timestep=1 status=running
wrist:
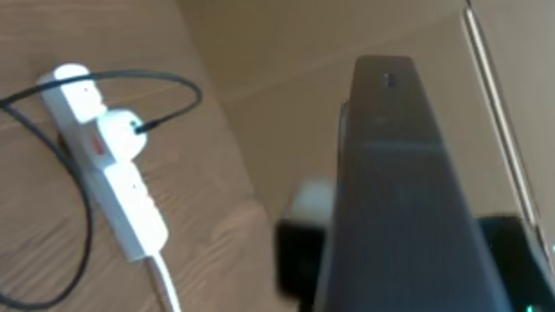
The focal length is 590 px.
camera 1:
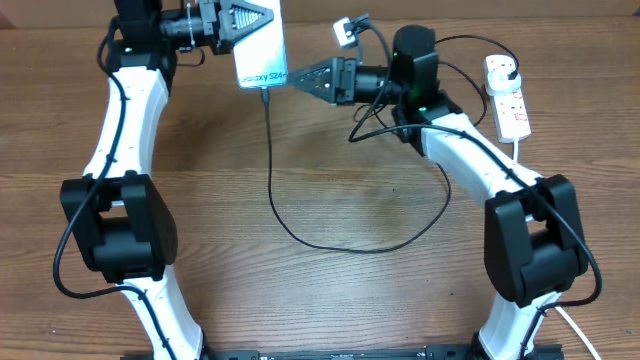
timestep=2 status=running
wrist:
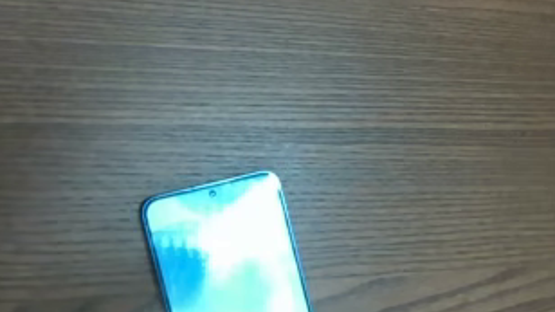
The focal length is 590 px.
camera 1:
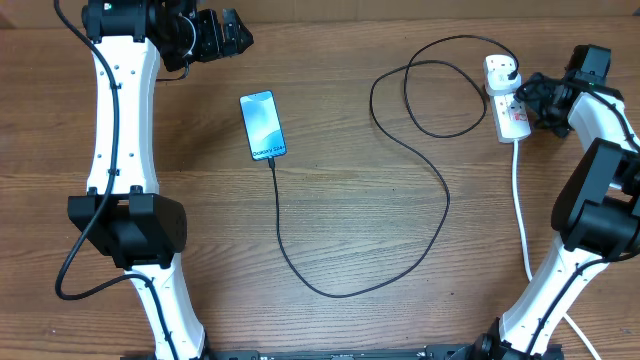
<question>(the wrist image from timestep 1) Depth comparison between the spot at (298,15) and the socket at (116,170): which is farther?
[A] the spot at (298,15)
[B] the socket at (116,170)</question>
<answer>A</answer>
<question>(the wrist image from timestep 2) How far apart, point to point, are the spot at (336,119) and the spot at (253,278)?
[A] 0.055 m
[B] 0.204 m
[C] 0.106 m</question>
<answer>C</answer>
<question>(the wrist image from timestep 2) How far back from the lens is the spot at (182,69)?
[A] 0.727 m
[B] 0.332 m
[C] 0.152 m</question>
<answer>B</answer>
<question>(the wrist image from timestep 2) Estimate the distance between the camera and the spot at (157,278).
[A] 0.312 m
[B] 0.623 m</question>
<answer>A</answer>
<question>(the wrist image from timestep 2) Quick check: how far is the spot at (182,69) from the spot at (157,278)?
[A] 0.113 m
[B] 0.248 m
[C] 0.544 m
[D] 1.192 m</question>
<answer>A</answer>
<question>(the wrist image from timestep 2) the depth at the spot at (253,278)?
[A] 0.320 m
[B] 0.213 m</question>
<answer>A</answer>
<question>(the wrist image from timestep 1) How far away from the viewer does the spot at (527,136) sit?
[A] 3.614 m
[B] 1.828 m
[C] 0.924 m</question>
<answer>C</answer>
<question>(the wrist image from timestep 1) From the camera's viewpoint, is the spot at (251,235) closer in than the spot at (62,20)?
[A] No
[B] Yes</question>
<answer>A</answer>
